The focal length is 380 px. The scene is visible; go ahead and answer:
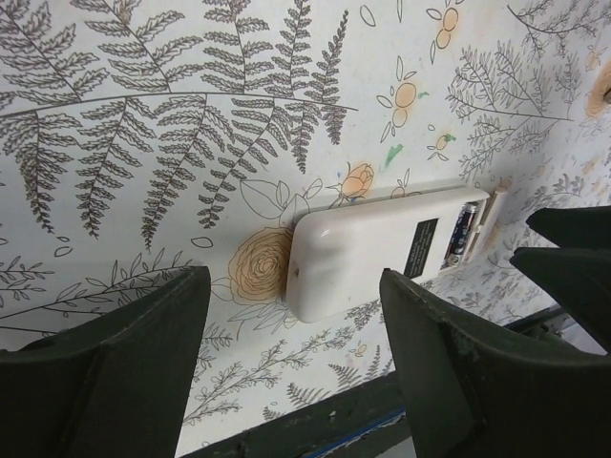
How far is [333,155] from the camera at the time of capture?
16.0 cm

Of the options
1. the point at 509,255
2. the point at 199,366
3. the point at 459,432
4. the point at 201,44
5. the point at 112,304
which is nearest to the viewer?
the point at 459,432

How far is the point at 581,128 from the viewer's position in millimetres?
283

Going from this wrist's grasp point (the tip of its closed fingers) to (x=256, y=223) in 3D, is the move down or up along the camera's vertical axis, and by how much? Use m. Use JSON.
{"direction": "up", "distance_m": 0.022}

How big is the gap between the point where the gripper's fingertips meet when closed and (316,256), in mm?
14

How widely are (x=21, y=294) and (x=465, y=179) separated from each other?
223mm

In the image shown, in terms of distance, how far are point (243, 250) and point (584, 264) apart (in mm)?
184

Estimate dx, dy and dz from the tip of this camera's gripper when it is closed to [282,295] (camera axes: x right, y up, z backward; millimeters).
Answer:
(-6, -12, -33)

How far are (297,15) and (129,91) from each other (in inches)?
2.38

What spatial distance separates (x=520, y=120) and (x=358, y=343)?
0.568 feet

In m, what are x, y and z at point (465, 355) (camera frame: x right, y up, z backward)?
(0.034, -0.025, -0.075)

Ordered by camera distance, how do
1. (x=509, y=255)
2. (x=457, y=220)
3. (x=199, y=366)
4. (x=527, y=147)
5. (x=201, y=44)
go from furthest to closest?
(x=509, y=255)
(x=527, y=147)
(x=457, y=220)
(x=199, y=366)
(x=201, y=44)

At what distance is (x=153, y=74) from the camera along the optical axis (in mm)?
109

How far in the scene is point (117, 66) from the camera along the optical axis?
10.3 cm

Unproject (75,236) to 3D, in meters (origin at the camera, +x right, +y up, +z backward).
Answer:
(-0.070, -0.001, -0.117)

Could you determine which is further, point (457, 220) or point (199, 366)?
point (457, 220)

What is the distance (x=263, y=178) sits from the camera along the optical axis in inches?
5.75

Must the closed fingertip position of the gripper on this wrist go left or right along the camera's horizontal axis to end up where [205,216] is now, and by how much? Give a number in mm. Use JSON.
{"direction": "left", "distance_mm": 33}

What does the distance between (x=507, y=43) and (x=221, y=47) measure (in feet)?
0.510

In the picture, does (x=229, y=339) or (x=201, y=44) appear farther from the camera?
(x=229, y=339)

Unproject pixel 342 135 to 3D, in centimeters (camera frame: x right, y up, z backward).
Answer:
(1.9, 4.1, -15.8)

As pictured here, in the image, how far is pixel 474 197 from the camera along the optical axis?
211 millimetres

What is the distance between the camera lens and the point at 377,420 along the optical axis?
1.068 ft

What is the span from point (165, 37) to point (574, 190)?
1.195ft

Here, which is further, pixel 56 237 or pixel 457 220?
pixel 457 220

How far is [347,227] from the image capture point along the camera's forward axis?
0.159 metres

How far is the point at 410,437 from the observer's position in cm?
39.1
